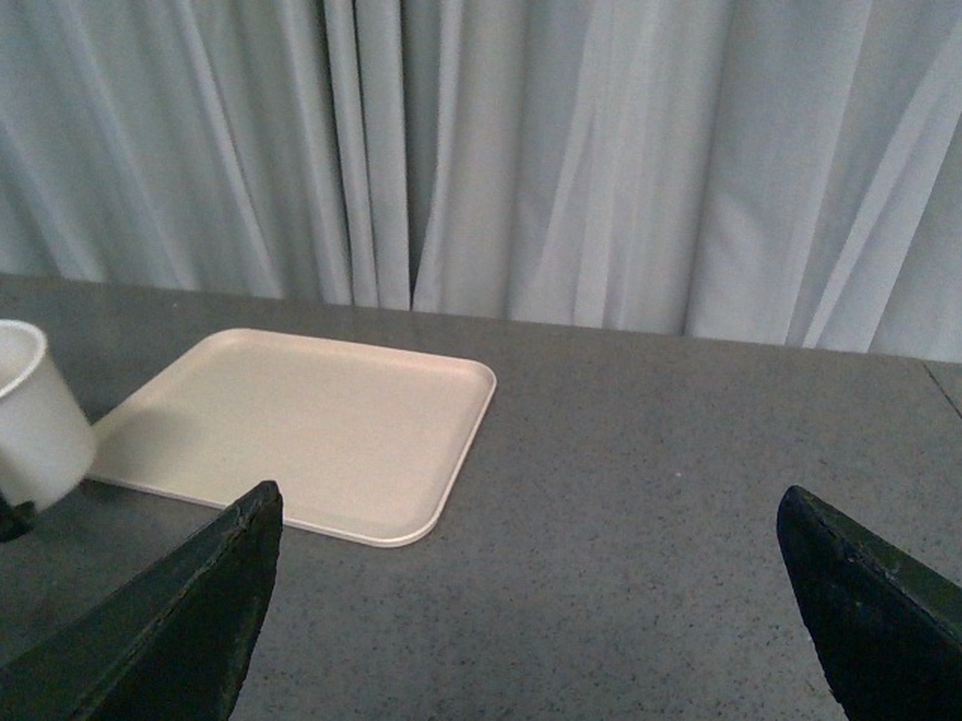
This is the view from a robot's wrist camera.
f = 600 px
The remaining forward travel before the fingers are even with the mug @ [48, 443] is 188 millimeters.
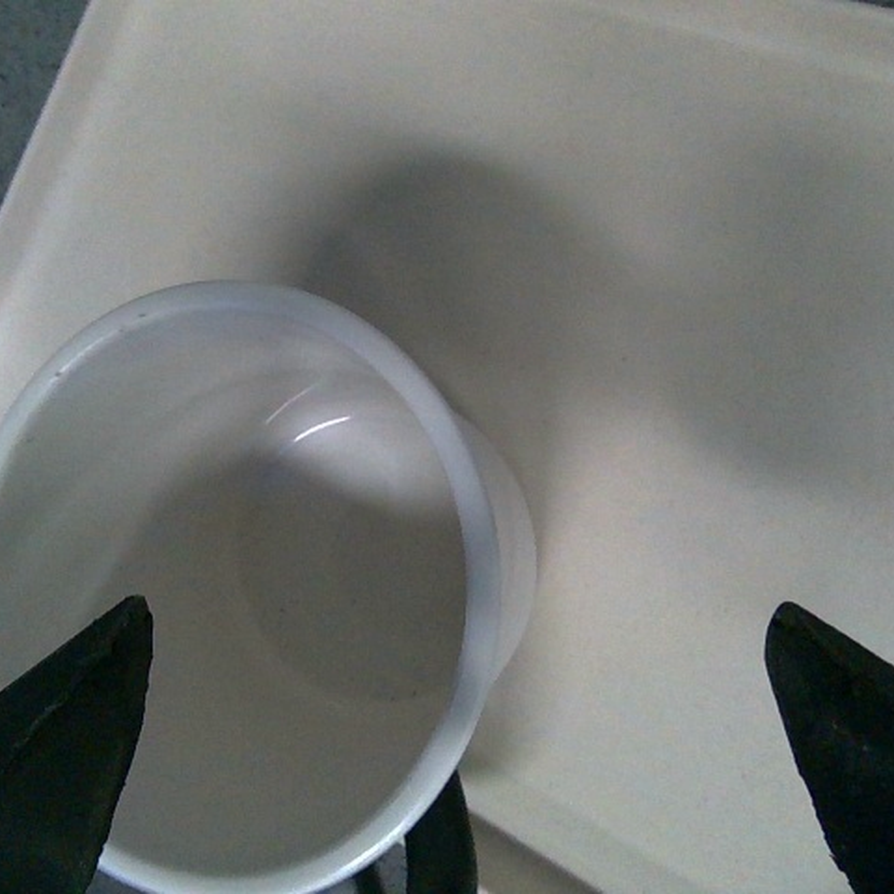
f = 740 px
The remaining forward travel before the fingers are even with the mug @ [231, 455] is 88 millimeters.
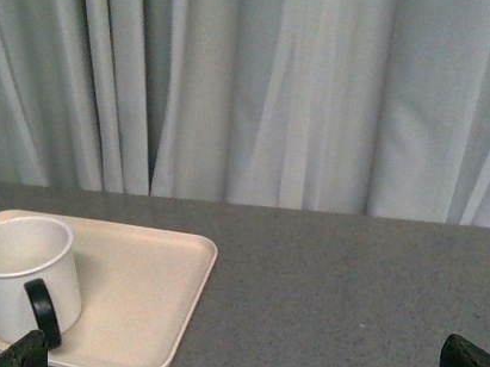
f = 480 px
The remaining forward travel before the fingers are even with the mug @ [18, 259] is 314 millimeters.
